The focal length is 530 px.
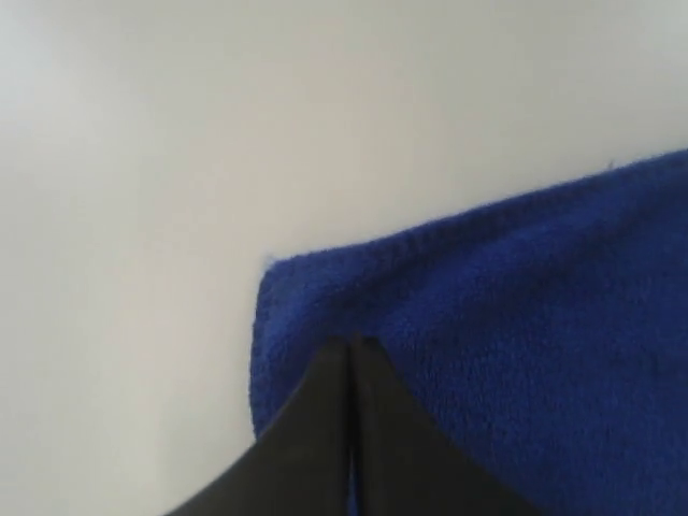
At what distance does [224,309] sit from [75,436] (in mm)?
51

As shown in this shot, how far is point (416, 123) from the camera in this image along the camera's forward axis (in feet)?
0.533

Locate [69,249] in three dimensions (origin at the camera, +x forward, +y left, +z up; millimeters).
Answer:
(155, 79, -5)

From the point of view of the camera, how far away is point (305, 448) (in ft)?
0.243

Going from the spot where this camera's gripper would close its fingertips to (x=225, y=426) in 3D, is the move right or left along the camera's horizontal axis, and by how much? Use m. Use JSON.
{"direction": "left", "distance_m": 0.034}

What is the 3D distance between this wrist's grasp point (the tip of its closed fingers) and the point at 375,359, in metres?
0.019

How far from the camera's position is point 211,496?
2.46 inches

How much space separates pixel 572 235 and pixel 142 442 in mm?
131

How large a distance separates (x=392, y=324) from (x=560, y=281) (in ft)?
0.159

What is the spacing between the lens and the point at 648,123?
162mm

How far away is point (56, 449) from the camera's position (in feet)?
0.473

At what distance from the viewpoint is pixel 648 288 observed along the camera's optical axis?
0.482ft

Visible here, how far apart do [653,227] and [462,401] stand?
7.4cm

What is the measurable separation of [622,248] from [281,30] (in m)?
0.121

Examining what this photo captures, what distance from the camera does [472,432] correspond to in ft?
0.449

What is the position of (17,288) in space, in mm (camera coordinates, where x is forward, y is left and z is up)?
(152, 92, -16)

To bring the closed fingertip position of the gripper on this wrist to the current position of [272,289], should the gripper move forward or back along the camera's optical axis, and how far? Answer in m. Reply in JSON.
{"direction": "forward", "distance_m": 0.030}

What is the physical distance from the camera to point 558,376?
14.1 centimetres

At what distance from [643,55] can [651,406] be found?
105 millimetres

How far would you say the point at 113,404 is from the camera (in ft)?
0.482

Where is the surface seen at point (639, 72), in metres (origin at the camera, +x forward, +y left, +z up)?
(0.166, -0.092, 0.050)

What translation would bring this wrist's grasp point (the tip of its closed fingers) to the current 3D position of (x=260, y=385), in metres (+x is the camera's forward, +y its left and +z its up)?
(0.022, 0.023, -0.009)
